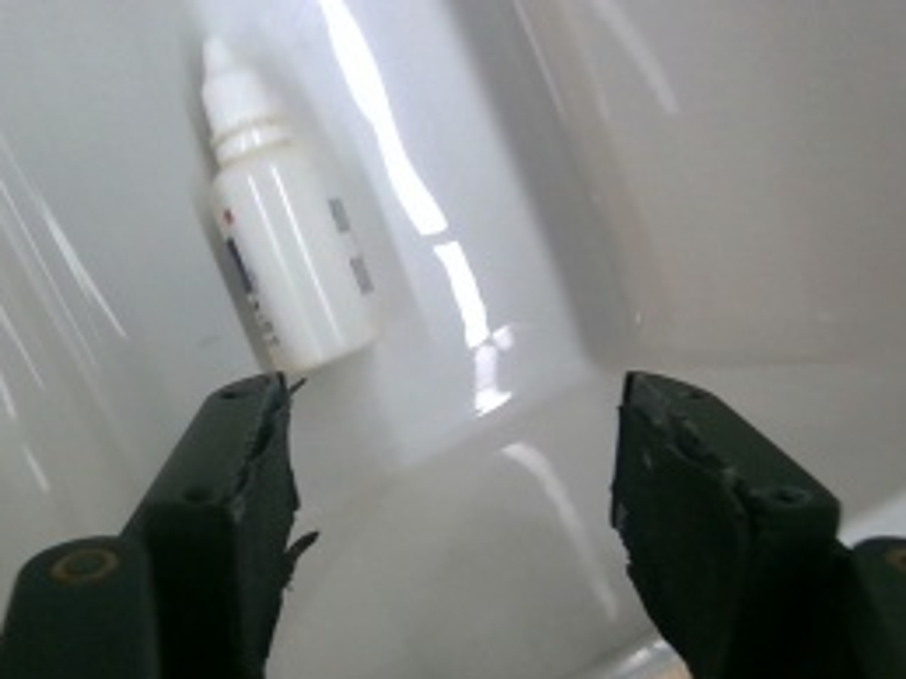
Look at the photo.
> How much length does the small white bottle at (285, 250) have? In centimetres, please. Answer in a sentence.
It measures roughly 8.7 centimetres.
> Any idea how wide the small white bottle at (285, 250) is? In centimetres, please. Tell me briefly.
Best guess: 3.2 centimetres.
